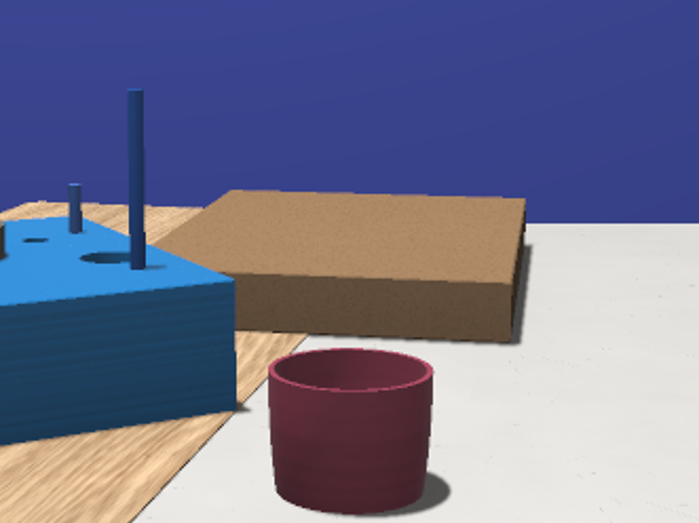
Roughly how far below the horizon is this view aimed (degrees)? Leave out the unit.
11
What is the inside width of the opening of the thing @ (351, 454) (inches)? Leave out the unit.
1.7
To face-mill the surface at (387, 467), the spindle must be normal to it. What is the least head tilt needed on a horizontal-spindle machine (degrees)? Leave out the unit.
5
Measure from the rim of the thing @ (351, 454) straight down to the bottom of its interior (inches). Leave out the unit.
1.2
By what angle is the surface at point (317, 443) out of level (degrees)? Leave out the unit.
87
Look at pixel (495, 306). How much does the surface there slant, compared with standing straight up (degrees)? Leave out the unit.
0
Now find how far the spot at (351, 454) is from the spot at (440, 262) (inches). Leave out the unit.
9.2
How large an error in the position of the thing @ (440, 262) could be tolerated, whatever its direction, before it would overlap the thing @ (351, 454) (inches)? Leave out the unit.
6.0
